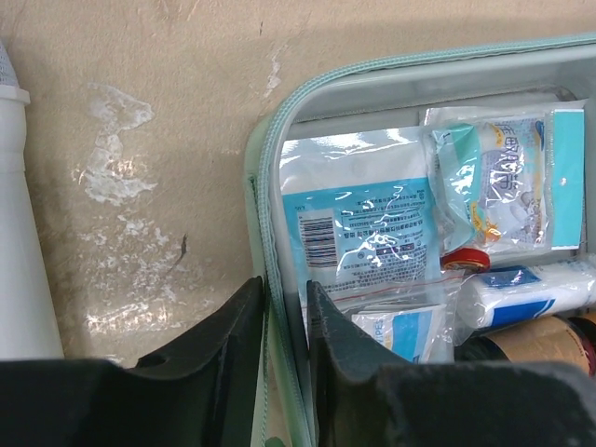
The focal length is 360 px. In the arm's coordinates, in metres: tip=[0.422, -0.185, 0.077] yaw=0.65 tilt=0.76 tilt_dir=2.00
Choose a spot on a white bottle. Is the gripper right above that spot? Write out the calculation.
White bottle: pixel (30, 335)
Going straight down, the gripper lands at: (284, 286)
Gap right in the picture: about -0.110 m
Gap up in the picture: about -0.026 m
Picture right, in the arm's axes = (cos(yaw), sin(yaw)) = (cos(0.65), sin(0.65)) = (0.796, 0.605)
Picture up, in the arm's axes = (-sin(yaw), cos(yaw)) = (-0.605, 0.796)
Move = gap right * picture right + gap up * picture up = -0.110 * (0.796, 0.605) + (-0.026) * (-0.605, 0.796) = (-0.072, -0.087) m
Target = tip + move = (0.422, -0.185) + (-0.072, -0.087) = (0.350, -0.272) m
Length of the move = sqrt((-0.072)^2 + (-0.087)^2) = 0.113 m
Lined up (within 0.02 m)? 0.113 >= 0.02, so no
